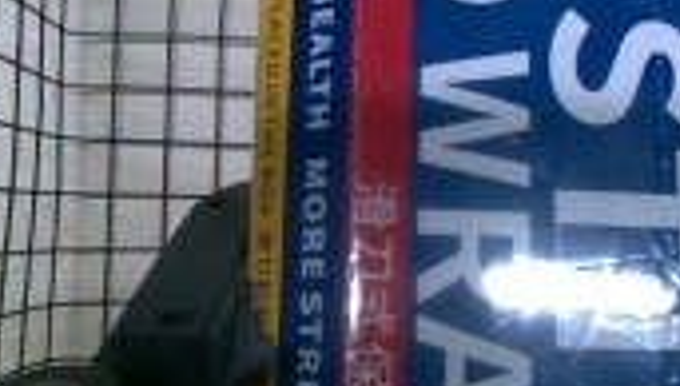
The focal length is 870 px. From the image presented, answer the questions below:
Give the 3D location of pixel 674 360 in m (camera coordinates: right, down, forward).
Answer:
(0.030, 0.015, 0.075)

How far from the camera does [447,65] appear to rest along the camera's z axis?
0.079 metres

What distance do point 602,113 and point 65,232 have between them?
0.167 metres

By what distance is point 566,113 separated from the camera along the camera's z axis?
0.079 meters

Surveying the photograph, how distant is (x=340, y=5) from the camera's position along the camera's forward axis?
8.0 centimetres

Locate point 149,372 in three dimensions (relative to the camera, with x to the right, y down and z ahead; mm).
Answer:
(-15, 14, 71)

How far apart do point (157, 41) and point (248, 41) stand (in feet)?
0.074

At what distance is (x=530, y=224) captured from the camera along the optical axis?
0.251ft

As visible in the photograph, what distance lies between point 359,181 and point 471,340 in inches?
0.67

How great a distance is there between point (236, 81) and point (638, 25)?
0.148 m

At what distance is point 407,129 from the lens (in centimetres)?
7.8

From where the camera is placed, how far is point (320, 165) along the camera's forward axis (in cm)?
7.8

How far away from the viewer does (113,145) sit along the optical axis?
0.715 feet

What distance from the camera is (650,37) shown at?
0.263 ft

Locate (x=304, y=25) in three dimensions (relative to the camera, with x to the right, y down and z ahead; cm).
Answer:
(-0.3, -1.6, 8.1)

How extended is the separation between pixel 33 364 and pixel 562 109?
16.9 centimetres

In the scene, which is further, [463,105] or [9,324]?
[9,324]

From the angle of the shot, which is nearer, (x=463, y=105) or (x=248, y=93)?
(x=463, y=105)

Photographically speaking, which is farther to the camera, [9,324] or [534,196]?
[9,324]

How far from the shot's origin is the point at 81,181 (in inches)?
8.57
